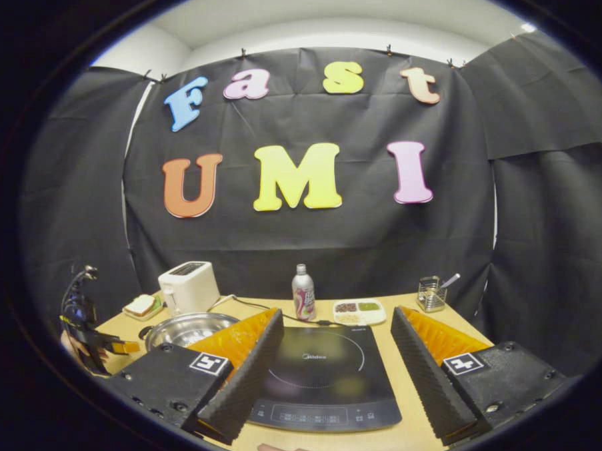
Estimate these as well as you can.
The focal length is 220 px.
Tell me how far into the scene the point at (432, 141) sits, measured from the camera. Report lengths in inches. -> 29.2 in.
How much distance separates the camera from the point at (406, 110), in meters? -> 0.768 m.
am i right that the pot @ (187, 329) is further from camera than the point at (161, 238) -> No.
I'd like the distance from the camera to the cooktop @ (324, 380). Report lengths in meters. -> 0.288 m.
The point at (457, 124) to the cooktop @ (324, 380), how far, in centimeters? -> 120.5 cm.
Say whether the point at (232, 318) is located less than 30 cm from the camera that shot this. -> No.
